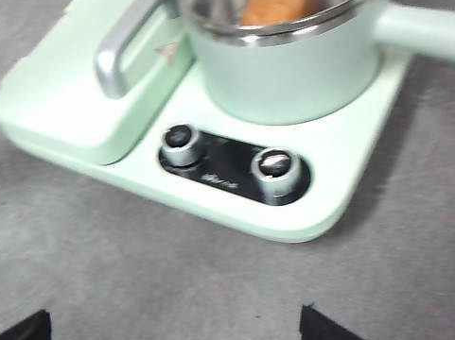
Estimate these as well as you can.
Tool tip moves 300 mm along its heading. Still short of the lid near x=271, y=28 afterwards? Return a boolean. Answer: false
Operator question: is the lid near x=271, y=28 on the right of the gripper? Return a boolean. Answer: true
